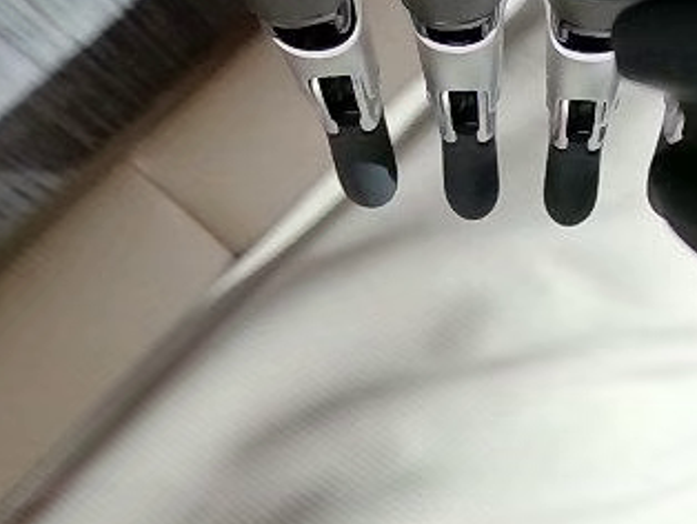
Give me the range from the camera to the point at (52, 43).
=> Seen from the camera, the point at (52, 43) lies at a depth of 64.3 cm.
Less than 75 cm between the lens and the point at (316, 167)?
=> yes
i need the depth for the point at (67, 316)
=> The depth at the point at (67, 316) is 43.9 cm.
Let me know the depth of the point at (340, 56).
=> The range from the camera to the point at (340, 56) is 14.4 cm.
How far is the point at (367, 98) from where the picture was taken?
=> The distance between the lens and the point at (367, 98) is 15.9 cm.
